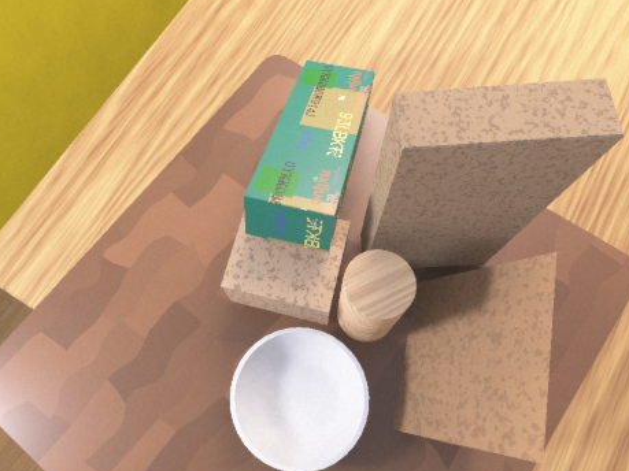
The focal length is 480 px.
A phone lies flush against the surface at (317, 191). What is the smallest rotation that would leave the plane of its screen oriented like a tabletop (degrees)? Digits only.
20
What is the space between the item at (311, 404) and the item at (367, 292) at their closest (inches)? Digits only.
0.4
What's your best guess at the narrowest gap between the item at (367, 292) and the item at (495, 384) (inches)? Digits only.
0.5
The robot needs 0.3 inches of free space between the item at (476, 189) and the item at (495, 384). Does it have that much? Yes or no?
yes
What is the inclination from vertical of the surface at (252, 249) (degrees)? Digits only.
90
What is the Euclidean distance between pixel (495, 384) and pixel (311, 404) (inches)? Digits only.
4.9
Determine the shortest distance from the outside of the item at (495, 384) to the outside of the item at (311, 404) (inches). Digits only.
1.1
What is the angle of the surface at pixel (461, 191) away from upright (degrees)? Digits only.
0
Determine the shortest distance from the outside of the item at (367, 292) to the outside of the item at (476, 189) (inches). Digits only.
0.5
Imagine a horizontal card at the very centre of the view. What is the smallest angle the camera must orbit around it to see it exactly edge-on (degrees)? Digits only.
69
